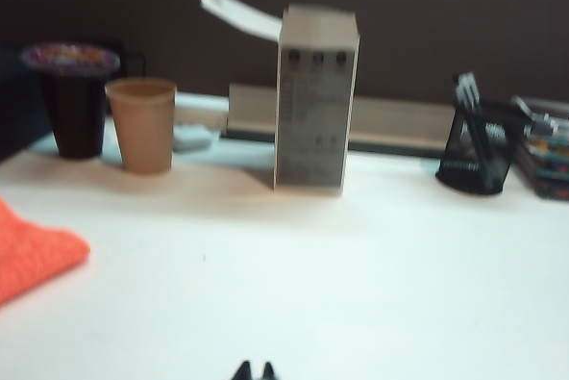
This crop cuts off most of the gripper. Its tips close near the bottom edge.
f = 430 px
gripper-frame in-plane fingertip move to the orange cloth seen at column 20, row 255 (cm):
19.8 left, then 11.2 down
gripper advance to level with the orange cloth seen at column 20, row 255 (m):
0.199
